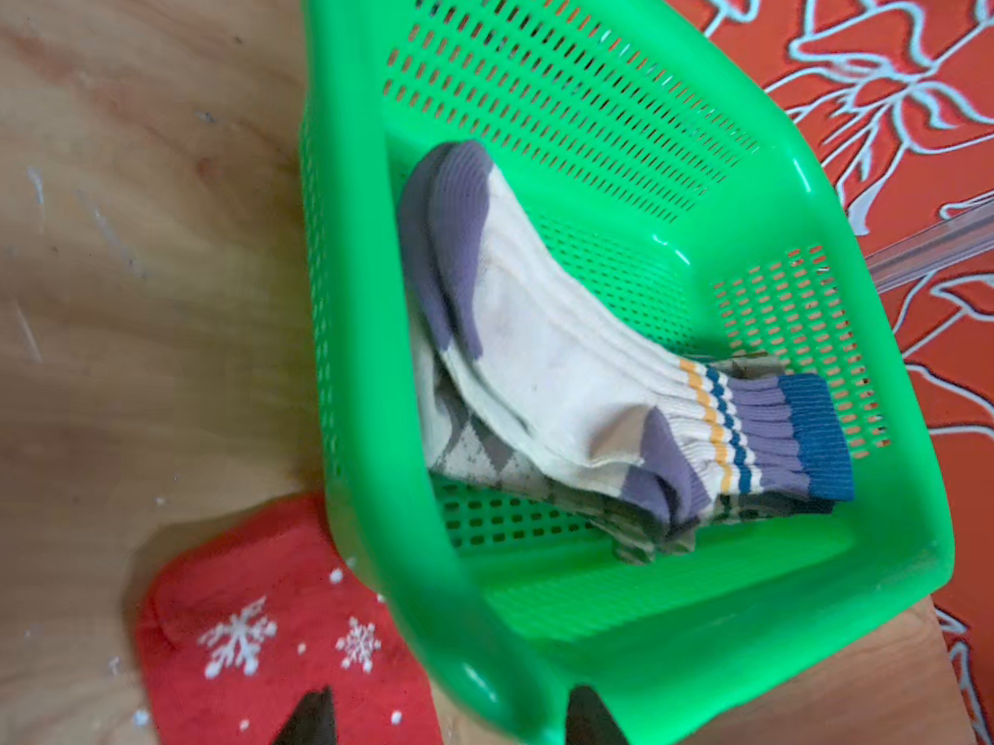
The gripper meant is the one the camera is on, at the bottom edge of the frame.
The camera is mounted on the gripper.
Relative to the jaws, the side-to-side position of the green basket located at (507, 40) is 2.8 centimeters to the right.
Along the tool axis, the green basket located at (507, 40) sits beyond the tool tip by 21.0 centimeters.
